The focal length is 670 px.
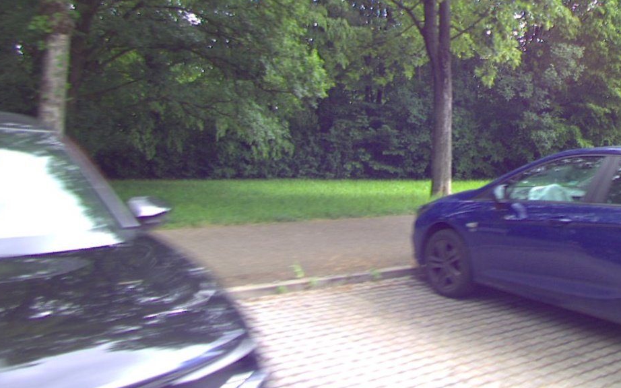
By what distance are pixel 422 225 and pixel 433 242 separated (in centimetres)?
26

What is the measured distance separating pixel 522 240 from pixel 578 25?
24.3 m

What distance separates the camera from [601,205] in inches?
187

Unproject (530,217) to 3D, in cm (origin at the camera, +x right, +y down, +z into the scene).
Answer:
(179, 19, 523)

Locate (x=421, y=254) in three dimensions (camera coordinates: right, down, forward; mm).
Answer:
(1116, 578, 6592)

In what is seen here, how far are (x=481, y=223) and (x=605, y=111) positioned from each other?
2683 cm

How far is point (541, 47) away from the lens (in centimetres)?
2660

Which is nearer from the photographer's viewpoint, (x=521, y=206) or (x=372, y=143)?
(x=521, y=206)

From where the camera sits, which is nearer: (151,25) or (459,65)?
(151,25)

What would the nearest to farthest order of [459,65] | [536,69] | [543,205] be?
1. [543,205]
2. [536,69]
3. [459,65]

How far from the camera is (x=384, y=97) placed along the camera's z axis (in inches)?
1314

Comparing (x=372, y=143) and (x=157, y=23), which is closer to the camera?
(x=157, y=23)

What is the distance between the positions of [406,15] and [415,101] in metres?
11.7

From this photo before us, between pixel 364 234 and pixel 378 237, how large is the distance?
1.07ft

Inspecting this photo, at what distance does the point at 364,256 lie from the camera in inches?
295

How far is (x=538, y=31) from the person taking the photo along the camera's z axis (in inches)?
1271

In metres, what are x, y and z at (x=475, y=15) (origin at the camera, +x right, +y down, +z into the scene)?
(4.04, -4.20, 15.81)

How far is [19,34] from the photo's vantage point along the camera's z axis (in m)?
13.9

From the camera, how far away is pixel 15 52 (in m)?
14.7

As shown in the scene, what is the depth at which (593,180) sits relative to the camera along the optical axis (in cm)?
480

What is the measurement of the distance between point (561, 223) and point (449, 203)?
4.60 ft

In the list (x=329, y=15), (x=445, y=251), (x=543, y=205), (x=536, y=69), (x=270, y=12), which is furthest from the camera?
(x=329, y=15)

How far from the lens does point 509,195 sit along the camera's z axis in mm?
5416
